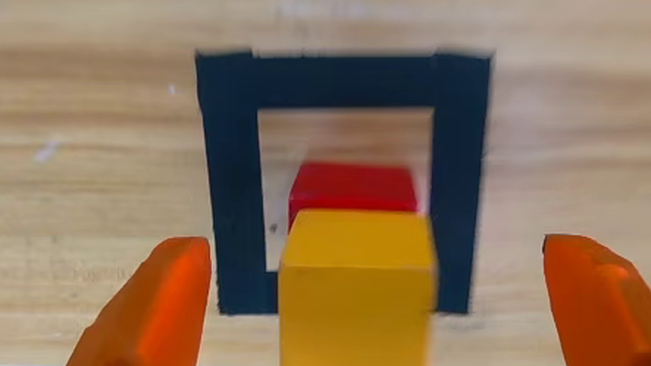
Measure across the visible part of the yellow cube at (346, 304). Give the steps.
Real size: about 3.8 cm
Edges: (279, 304), (434, 304)
Apparent size = 434 - 279 = 155 px
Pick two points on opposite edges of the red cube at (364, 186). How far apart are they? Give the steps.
Real size: about 4.5 cm
Edges: (290, 194), (414, 181)
Apparent size = sqrt((414 - 290)^2 + (194 - 181)^2) = 125 px
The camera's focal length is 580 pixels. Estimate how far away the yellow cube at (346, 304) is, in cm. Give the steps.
Depth = focal length * real size / apparent size = 580 * 3.8 / 155 = 14.2 cm
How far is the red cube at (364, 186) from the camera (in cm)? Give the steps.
Depth = focal length * real size / apparent size = 580 * 4.5 / 125 = 20.9 cm
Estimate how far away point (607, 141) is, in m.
0.207
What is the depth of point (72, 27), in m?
0.196
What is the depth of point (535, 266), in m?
0.225
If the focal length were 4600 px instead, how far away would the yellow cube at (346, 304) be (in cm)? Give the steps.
Depth = focal length * real size / apparent size = 4600 * 3.8 / 155 = 112.8 cm
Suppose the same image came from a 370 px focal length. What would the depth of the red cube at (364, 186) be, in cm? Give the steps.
Depth = focal length * real size / apparent size = 370 * 4.5 / 125 = 13.3 cm
